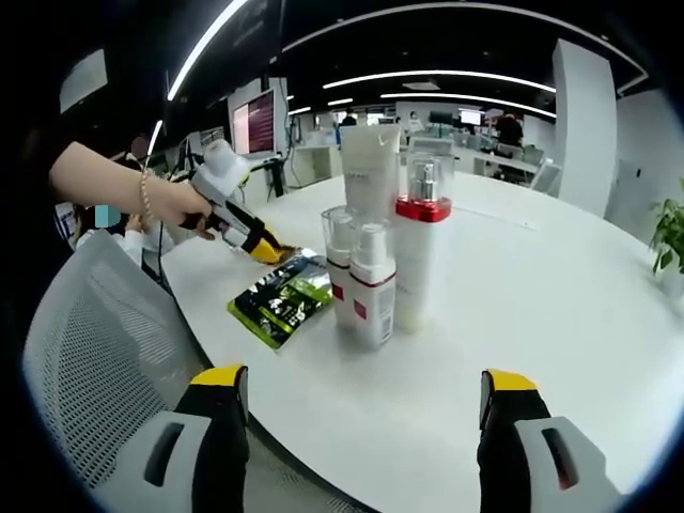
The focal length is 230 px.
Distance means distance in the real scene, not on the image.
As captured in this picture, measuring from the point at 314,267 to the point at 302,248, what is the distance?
0.242 feet

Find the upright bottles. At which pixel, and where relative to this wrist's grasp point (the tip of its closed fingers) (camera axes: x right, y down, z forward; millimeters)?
[374,262], offset (2, -58, 25)

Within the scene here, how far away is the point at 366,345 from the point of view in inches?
8.07

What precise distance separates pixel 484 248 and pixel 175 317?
0.520m

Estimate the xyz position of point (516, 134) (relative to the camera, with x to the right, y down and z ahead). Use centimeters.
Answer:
(300.1, -245.4, 282.5)

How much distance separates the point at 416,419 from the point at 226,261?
38.9cm

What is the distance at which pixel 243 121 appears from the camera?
0.676 metres

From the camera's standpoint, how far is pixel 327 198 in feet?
2.067

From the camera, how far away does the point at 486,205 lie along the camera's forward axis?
21.43 inches

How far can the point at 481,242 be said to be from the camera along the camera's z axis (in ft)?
1.215

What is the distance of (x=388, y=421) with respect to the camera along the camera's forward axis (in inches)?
5.71

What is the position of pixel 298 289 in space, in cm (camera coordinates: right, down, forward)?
(-7.2, 3.0, 28.3)

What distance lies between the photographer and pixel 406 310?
20.4 centimetres

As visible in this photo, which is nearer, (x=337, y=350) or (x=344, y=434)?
(x=344, y=434)

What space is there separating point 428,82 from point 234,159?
18.122ft

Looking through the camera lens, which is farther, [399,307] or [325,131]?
[325,131]

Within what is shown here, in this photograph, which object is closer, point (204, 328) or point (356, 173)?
point (356, 173)

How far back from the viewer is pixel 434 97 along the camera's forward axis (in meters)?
3.843
